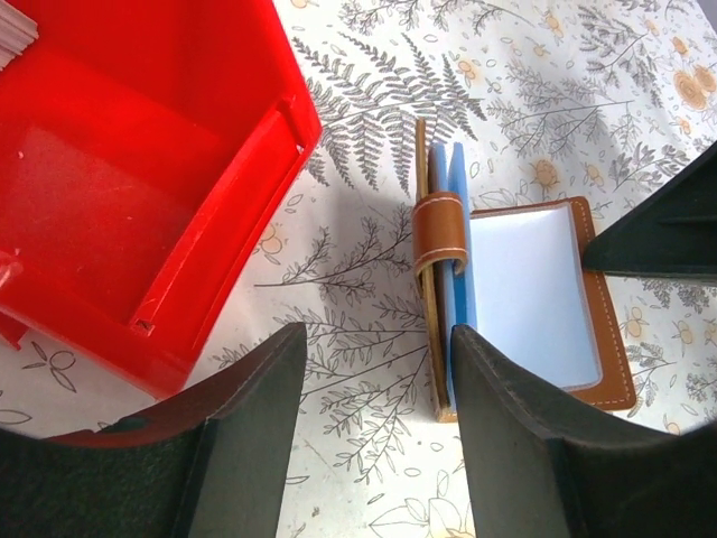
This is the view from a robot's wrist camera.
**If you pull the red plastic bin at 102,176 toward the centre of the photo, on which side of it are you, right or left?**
Right.

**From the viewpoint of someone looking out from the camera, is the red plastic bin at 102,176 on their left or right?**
Left.

